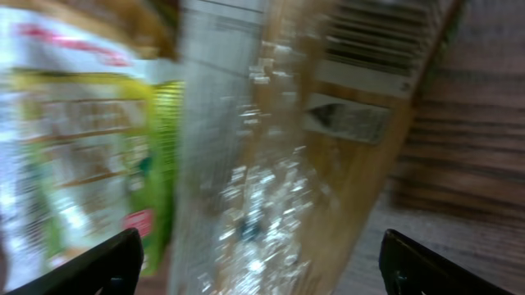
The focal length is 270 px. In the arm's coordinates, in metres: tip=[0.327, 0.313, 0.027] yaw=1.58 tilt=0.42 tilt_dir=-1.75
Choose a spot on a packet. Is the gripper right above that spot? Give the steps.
Packet: pixel (88, 58)
Spot straight below the gripper: (259, 243)
Error right in the picture ≈ -0.066 m
Error up in the picture ≈ 0.062 m
Picture right, in the arm's axes = (cos(yaw), sin(yaw)) = (cos(1.58), sin(1.58)) = (-0.009, 1.000)
Picture up, in the arm's axes = (-sin(yaw), cos(yaw)) = (-1.000, -0.009)
Move = error right * picture right + error up * picture up = -0.066 * (-0.009, 1.000) + 0.062 * (-1.000, -0.009) = (-0.061, -0.067) m
New position = tip + move = (0.327, 0.313) + (-0.061, -0.067) = (0.266, 0.246) m
Length of the move = sqrt((-0.061)^2 + (-0.067)^2) = 0.091 m
Lined up (within 0.02 m)? 0.091 >= 0.02, so no
